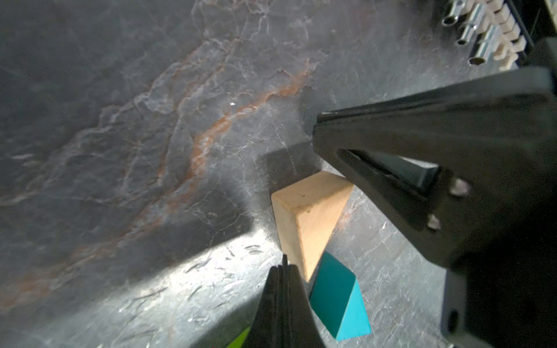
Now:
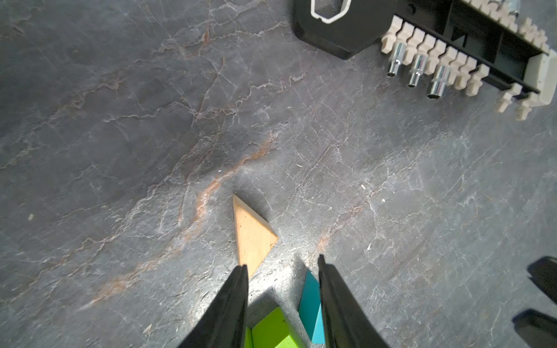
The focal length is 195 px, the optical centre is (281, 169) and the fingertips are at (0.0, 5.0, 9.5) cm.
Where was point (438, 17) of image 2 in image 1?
out of view
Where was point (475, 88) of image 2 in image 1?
[510, 61]
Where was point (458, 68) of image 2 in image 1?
[504, 33]
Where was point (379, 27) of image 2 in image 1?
out of view
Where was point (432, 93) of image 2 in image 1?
[478, 55]
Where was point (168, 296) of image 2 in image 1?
[136, 298]
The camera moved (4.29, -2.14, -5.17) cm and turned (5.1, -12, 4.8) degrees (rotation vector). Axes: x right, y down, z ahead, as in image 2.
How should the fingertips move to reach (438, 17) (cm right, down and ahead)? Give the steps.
In image 1: out of view, so can't triangulate
Depth ~ 17.9 cm
Right of the camera ~ 14.5 cm
Down from the camera ~ -13.1 cm
Offset = (right, down, depth) - fingertips = (14.5, -13.1, 17.9) - (0.0, 5.0, 9.5) = (14.5, -18.1, 8.4) cm
Between the fingers? no
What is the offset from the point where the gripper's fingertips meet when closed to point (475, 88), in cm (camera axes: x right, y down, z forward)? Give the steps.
In image 1: (510, 61)
Lens distortion: small
Corrected for the turn = (510, 61) rotated by (-5.1, 12, -4.8) degrees = (606, 26)
Parallax in x = 606 - 475 = 131 px
Pixels from centre = 606 - 281 = 325 px
Depth = (focal length * move right - pixels from centre * move ahead) / parallax = (195 * 4.29 - 325 * (-5.17)) / 131 = (836.55 - (-1680.25)) / 131 = 2516.8 / 131 = 19.2 cm
Right of the camera ~ 19.3 cm
Down from the camera ~ -7.5 cm
Offset = (right, down, depth) - fingertips = (19.3, -7.5, 19.2) - (0.0, 5.0, 9.5) = (19.3, -12.5, 9.7) cm
Between the fingers? no
